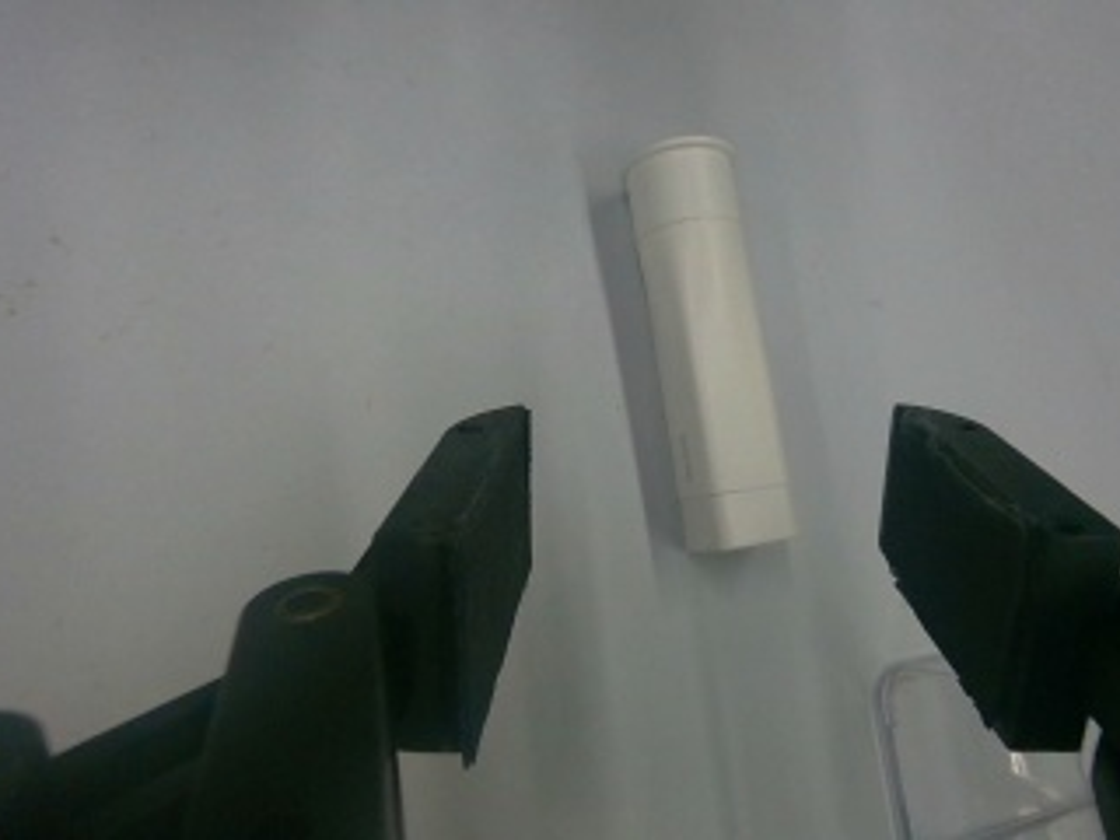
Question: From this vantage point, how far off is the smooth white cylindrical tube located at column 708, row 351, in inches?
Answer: Maybe 6 in.

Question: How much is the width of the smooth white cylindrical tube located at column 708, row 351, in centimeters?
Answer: Around 2 cm across.

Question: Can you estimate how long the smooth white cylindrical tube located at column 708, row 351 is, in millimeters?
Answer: Estimated 87 mm.

